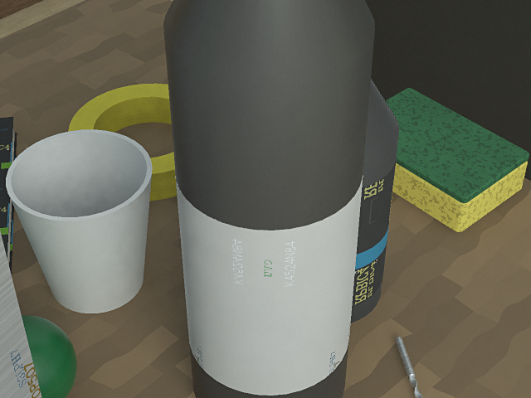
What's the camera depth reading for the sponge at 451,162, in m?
0.644 m
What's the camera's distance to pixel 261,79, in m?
0.361 m
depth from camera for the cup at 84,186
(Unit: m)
0.597 m
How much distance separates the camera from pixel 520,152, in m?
0.651 m
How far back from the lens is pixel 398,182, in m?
0.658 m
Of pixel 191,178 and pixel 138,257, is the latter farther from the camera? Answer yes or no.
Yes
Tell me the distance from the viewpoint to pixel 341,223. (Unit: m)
0.428 m
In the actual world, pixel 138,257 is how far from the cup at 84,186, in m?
0.063 m
